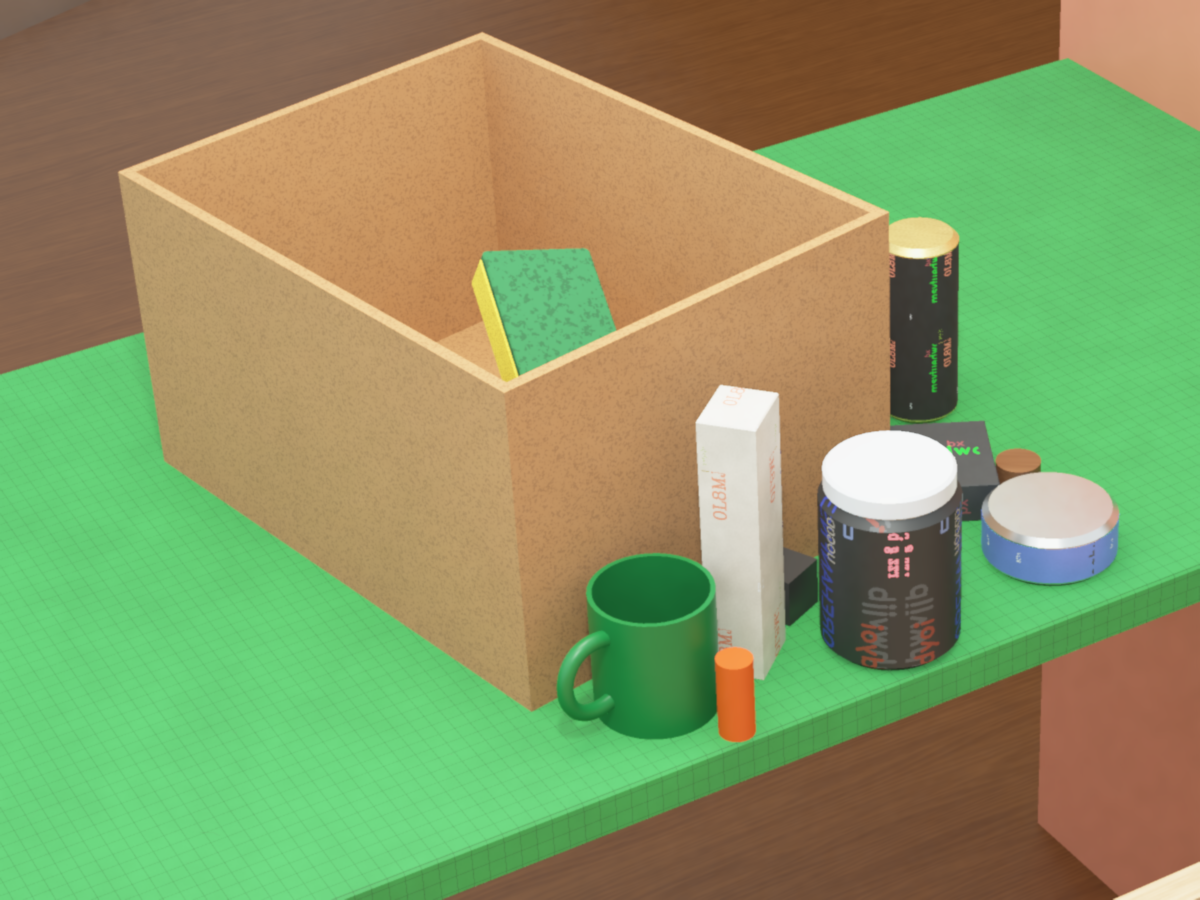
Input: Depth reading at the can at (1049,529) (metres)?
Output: 1.79 metres.
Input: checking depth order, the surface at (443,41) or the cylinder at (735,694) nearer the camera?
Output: The cylinder at (735,694).
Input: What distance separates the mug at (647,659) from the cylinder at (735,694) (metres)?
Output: 0.05 metres.
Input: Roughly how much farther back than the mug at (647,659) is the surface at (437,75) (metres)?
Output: 0.35 metres.
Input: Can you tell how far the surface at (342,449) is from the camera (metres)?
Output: 1.78 metres.
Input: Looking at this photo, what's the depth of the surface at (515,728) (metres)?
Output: 1.71 metres.
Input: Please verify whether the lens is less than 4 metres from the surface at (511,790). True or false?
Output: True.
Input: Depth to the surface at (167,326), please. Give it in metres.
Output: 1.90 metres.
